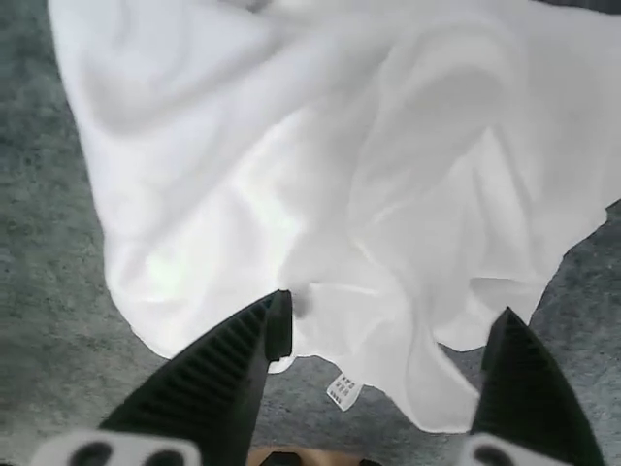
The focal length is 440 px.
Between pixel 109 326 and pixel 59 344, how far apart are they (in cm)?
2.9

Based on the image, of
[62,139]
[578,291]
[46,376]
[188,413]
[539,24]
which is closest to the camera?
[188,413]

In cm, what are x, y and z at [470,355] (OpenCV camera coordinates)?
(7.1, 5.8, 20.8)

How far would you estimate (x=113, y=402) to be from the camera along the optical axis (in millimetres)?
230

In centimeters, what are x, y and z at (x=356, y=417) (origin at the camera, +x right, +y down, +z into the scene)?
(2.0, 9.7, 23.2)

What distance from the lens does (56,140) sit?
0.158 metres

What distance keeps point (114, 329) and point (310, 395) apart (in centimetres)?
10.1

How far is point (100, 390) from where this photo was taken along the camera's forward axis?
0.225 m

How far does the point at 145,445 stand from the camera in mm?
73

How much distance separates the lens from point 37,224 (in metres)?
0.176

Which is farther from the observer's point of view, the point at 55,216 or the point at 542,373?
the point at 55,216

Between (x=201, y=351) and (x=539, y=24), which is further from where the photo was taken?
(x=539, y=24)

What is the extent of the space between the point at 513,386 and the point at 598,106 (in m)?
0.107

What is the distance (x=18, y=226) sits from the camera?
0.177m

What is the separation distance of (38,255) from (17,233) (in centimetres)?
1.2

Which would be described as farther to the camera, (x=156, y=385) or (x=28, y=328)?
(x=28, y=328)

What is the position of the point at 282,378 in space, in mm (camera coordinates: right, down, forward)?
(-18, 72, 219)

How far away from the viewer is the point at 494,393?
0.286ft

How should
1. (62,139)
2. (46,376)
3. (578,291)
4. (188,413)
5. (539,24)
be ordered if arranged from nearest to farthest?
(188,413)
(539,24)
(62,139)
(578,291)
(46,376)

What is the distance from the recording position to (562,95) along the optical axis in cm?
14.5

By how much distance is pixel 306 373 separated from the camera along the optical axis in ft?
0.710

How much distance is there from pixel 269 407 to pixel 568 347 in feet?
0.489

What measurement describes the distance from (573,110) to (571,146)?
0.012 meters
